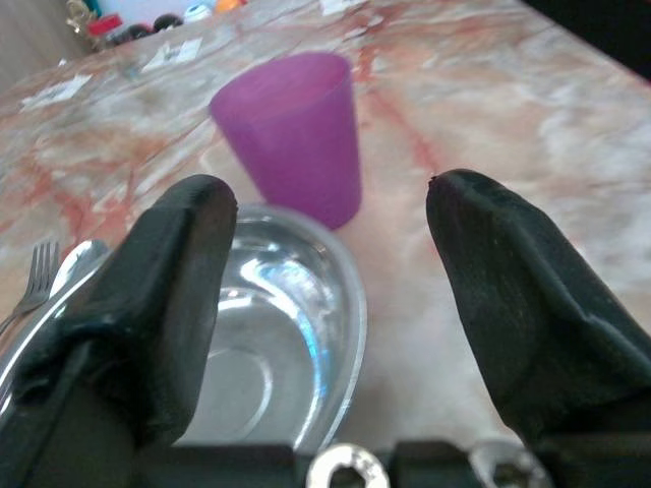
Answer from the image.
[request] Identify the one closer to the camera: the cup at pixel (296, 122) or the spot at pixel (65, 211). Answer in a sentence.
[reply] The cup at pixel (296, 122) is nearer the lens.
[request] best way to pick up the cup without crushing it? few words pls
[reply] Grip the sides gently
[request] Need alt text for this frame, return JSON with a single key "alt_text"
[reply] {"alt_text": "Wrist camera view of two black gripper fingers over a marbled table with a purple cup, a shiny metal bowl and a fork"}
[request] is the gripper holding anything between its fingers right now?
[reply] No, there's nothing gripped between the fingers.
